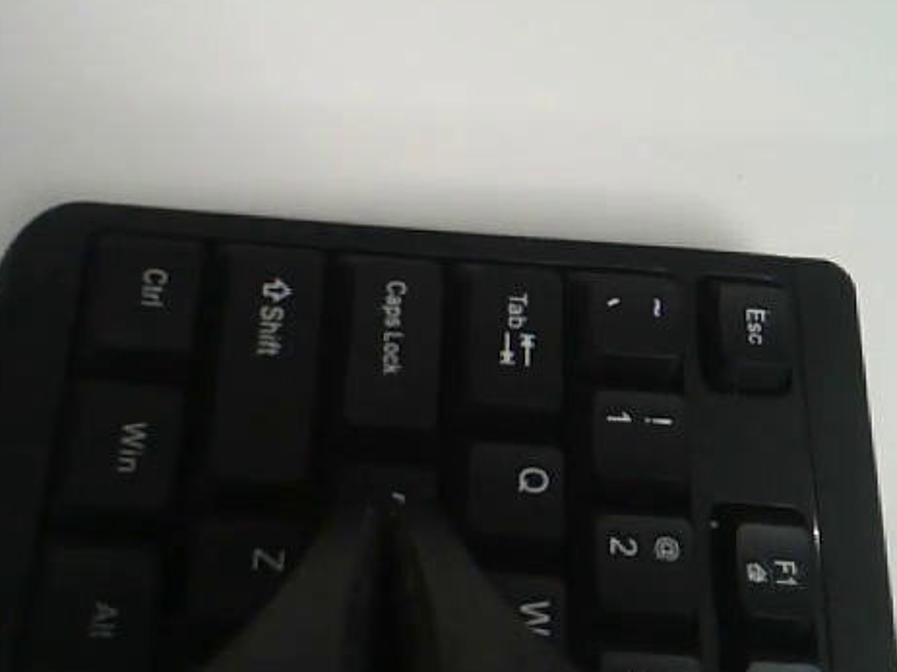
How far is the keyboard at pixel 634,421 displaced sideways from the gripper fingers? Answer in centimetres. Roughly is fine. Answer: 4 cm right.
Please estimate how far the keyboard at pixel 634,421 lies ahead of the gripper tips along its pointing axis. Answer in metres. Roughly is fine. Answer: 0.03 m.
